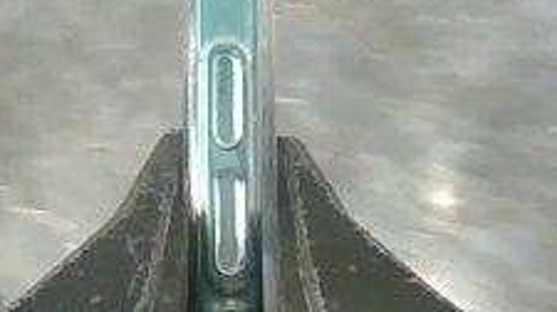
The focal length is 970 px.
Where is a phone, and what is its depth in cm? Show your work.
Location: (231, 102)
Edges: (186, 89), (273, 89)
Span in pixels = 273 - 186 = 87 px
Actual span ~ 1.0 cm
Distance from the camera = focal length * actual span / span in pixels = 970 * 1.0 / 87 = 11.1 cm
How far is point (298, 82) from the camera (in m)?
0.333
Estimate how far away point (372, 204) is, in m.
0.309
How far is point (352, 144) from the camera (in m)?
0.318
